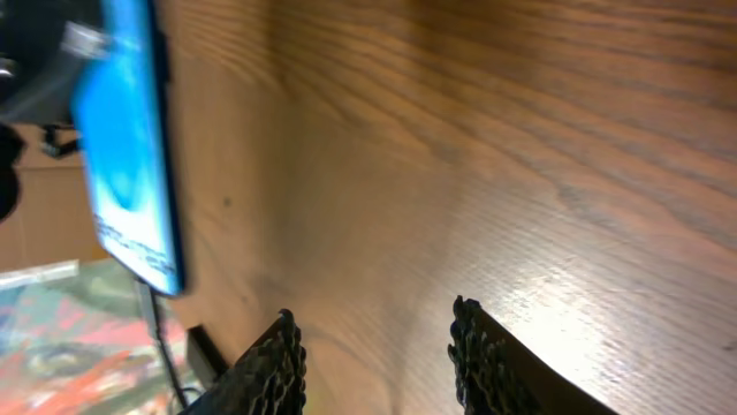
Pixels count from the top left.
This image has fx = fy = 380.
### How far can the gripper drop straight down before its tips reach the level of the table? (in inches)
5.4

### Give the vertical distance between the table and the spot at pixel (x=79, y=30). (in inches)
6.9

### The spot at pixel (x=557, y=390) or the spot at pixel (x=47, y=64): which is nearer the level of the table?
spot at pixel (x=557, y=390)

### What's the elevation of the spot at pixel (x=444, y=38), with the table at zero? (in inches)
0.0

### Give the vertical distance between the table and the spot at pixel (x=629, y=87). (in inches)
0.0

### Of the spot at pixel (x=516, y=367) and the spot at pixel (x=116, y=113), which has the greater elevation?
spot at pixel (x=116, y=113)

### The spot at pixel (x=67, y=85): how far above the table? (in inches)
7.0

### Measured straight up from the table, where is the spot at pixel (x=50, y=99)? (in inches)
7.2

